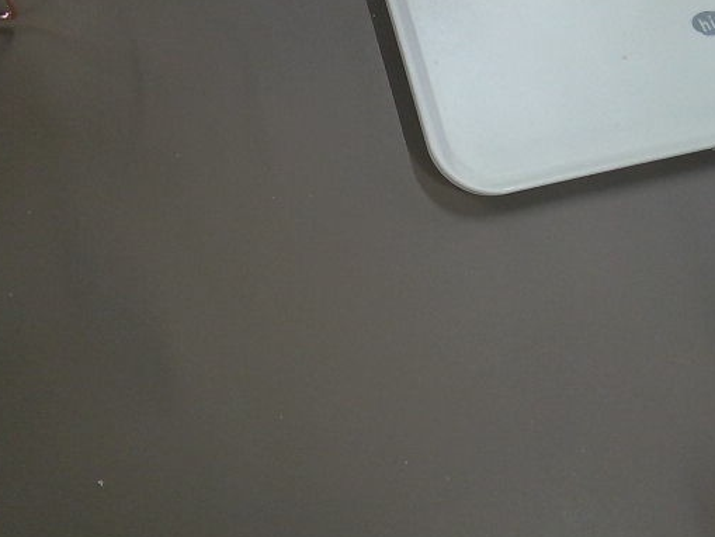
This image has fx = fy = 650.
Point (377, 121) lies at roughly 0.347 m from the camera.
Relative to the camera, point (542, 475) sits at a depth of 0.327 m.
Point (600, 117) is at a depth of 0.368 m.
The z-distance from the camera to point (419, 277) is 0.335 m.
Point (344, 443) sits 0.314 m from the camera.
